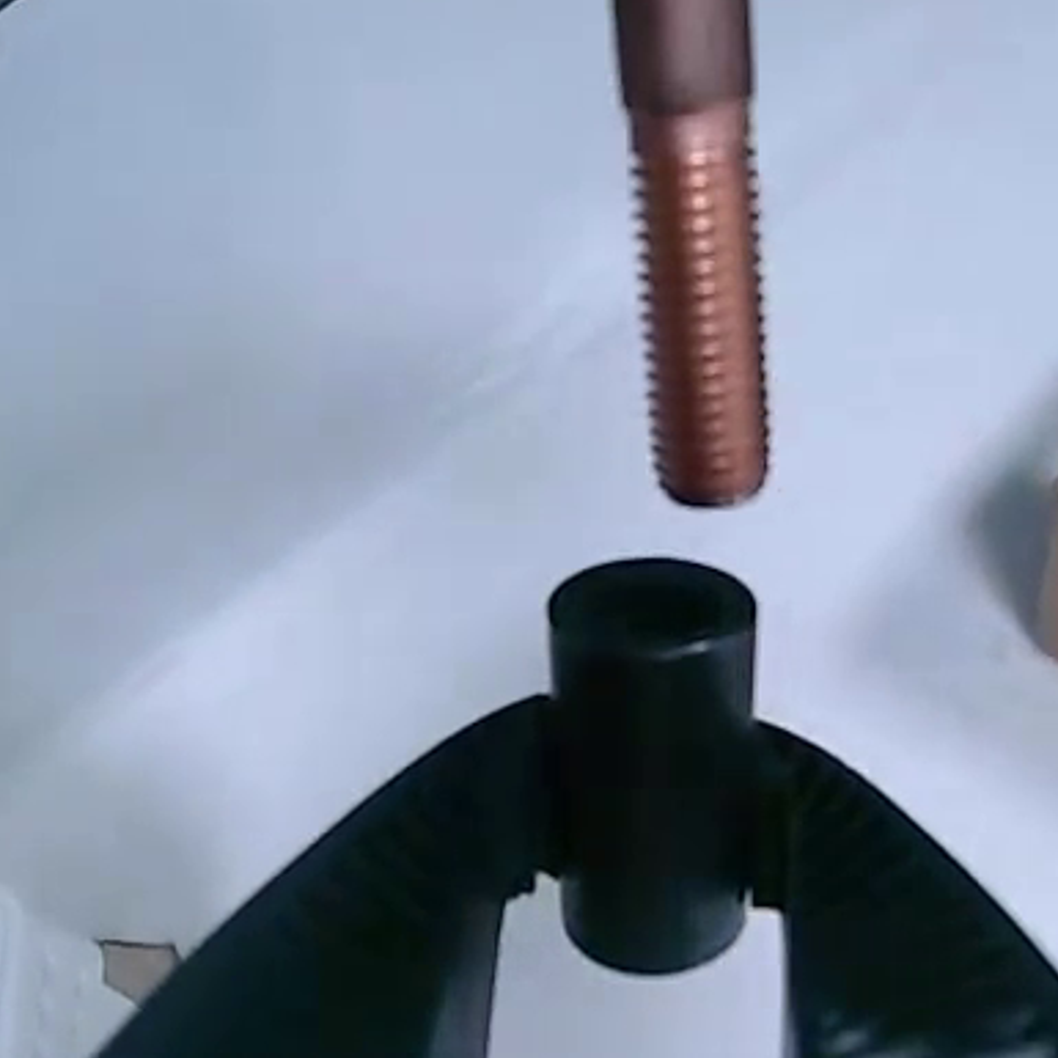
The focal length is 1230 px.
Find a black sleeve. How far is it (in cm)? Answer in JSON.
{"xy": [649, 732], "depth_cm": 12.7}
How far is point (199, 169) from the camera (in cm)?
49.8
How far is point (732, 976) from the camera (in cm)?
28.6
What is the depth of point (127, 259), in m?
0.468
